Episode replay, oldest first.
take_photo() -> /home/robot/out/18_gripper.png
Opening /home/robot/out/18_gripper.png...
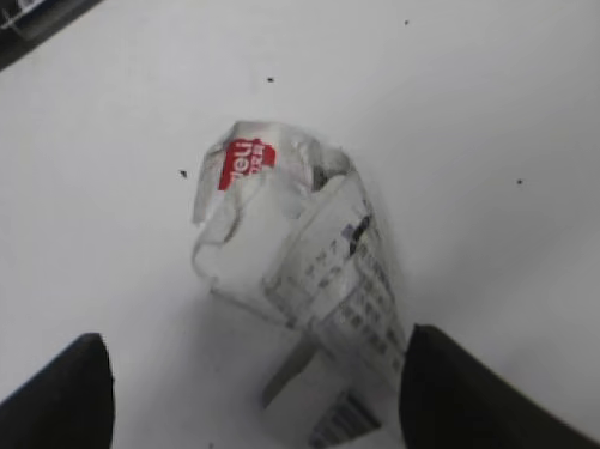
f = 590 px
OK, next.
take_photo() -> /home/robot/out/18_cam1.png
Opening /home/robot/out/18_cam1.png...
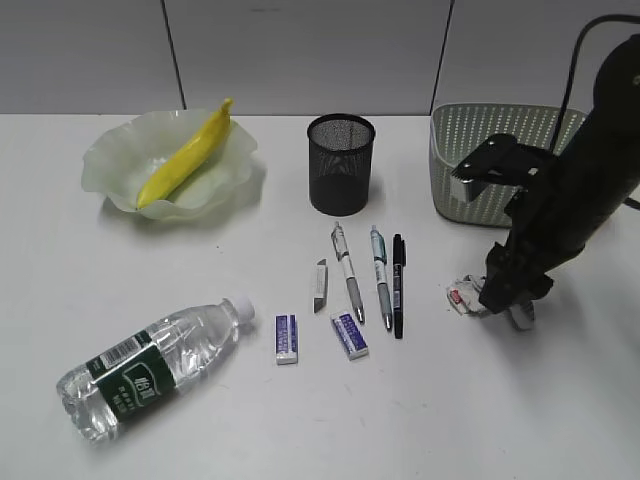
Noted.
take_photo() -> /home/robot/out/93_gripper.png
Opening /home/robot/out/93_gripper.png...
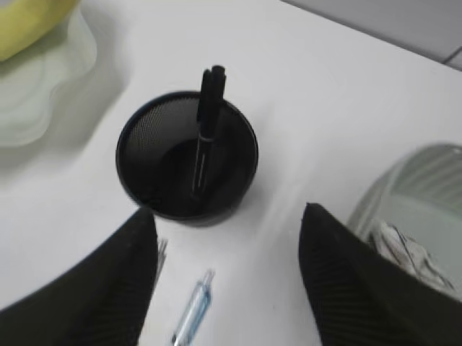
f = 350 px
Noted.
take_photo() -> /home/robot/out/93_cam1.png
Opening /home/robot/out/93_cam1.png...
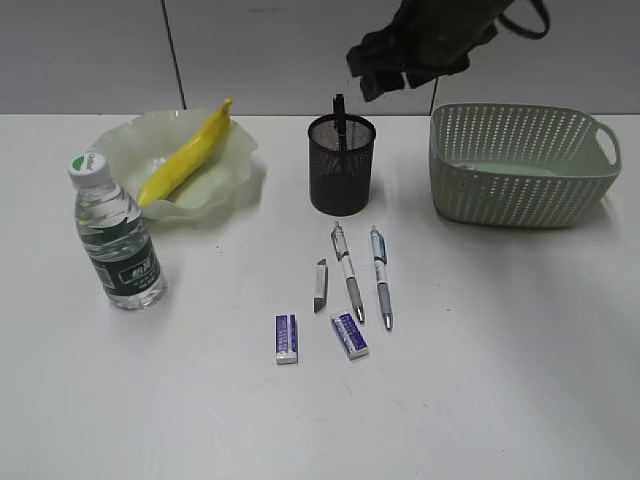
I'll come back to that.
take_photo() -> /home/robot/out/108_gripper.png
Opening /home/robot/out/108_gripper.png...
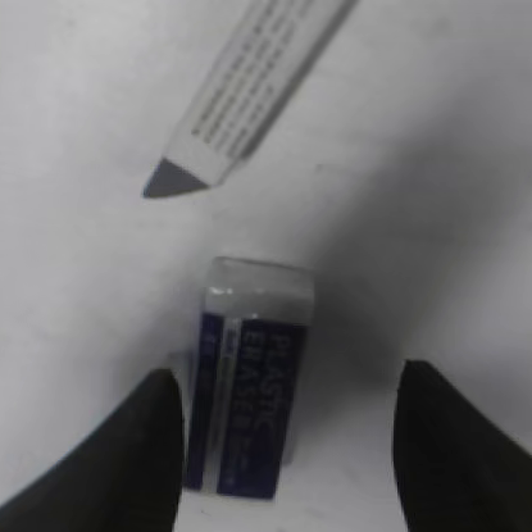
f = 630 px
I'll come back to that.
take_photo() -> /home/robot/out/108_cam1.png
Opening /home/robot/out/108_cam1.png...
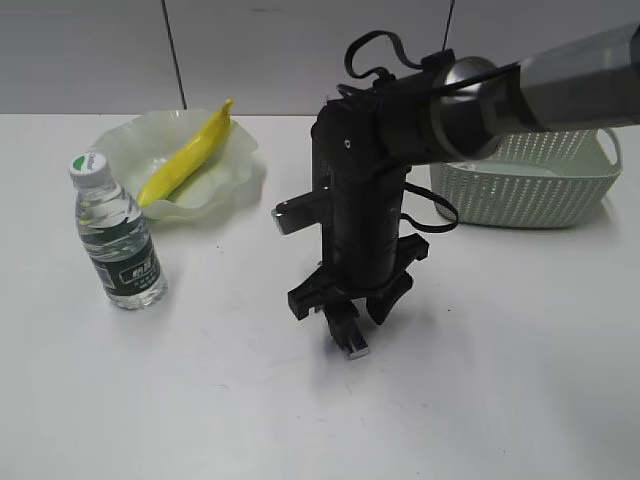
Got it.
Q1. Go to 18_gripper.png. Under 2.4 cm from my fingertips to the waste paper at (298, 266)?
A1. Nope

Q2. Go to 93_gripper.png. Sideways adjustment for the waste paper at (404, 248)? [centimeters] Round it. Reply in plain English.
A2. Best guess: 13 cm to the right.

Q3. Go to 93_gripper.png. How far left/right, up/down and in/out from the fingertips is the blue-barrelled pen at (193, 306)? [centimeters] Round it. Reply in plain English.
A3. Travel 3 cm to the left, 15 cm down and 11 cm forward.

